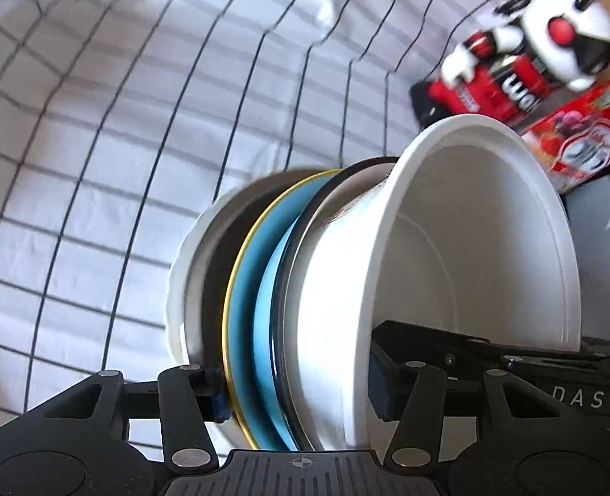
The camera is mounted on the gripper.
Q: How far away does the red box @ 599,129 sit from the point where this was shot, in millimetres? Number only.
A: 312
Q: From the white tablecloth @ 50,179, how far is the white bowl @ 474,239, in millimetres? Number only.
A: 255
Q: Does pixel 219,101 lie farther from the camera than the white tablecloth @ 50,179?
A: yes
Q: Guess how far the white bowl @ 474,239 is from the lens. In millimetres, please. Number only.
A: 163
